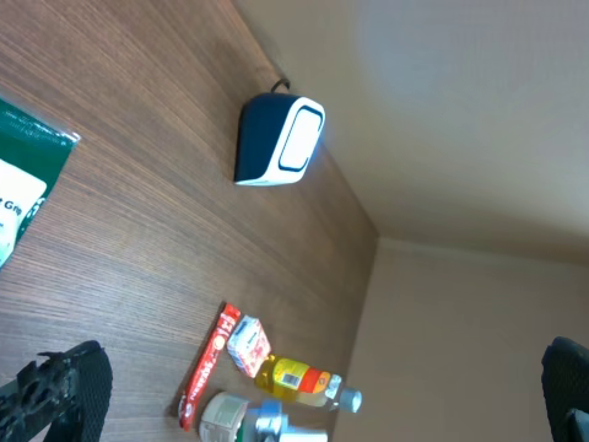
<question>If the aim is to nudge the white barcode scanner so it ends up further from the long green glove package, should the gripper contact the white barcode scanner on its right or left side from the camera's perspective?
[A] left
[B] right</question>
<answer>A</answer>
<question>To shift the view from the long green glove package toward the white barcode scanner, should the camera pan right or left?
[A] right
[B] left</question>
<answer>A</answer>
